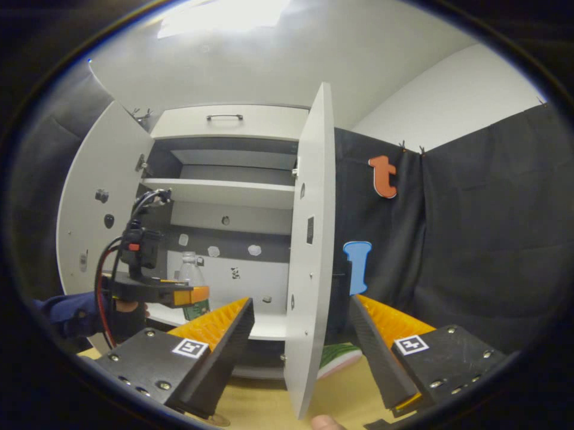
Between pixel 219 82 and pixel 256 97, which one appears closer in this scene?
pixel 219 82

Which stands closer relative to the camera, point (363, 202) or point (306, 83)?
point (363, 202)

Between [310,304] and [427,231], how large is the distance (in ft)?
3.173

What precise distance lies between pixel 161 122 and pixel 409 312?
4.930 ft

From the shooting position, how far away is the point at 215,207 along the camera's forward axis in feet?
2.412

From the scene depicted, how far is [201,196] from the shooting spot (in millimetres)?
605

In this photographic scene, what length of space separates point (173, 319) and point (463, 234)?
1.247 metres

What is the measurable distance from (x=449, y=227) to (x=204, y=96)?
239.0cm

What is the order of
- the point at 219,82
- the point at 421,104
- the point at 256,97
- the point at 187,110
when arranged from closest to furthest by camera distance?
the point at 187,110 < the point at 421,104 < the point at 219,82 < the point at 256,97

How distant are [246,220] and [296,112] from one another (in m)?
0.484

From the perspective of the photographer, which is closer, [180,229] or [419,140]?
[180,229]

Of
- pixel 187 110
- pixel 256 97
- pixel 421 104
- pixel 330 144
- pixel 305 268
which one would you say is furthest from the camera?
pixel 256 97

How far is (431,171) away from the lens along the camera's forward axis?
0.863 metres

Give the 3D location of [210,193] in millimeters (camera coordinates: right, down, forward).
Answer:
(-240, -78, 563)

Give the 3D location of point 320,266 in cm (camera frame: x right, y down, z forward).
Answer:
(3.6, 6.4, 20.2)

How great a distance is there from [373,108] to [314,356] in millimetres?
2306

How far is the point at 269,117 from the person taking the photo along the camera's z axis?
500 millimetres

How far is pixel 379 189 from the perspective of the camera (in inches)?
34.31

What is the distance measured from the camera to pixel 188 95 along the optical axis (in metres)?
1.452

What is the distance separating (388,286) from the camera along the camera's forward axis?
32.13 inches

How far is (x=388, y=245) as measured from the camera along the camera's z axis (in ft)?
2.808

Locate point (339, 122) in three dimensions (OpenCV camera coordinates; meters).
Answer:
(0.619, -1.283, 2.009)

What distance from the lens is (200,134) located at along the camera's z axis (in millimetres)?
468
